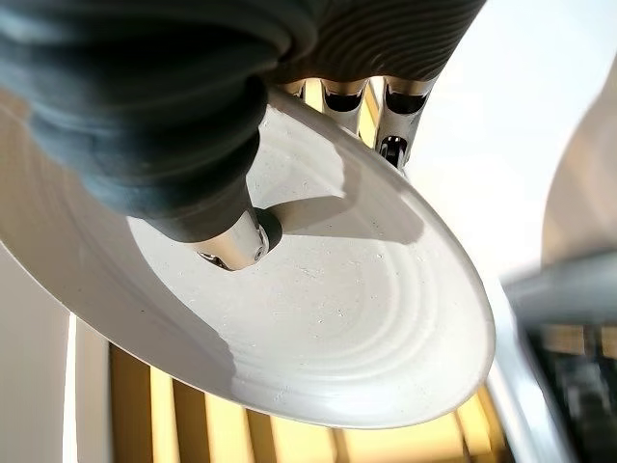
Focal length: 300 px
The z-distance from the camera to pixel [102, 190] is 0.057 m.
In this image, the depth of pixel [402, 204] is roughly 0.085 m.
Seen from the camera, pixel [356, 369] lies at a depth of 0.175 m.
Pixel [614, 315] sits 0.190 m from the camera.
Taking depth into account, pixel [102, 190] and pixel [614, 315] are 0.279 m apart.
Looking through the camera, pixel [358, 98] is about 0.107 m away.
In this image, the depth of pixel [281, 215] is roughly 0.123 m.
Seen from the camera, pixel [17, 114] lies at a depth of 0.125 m.
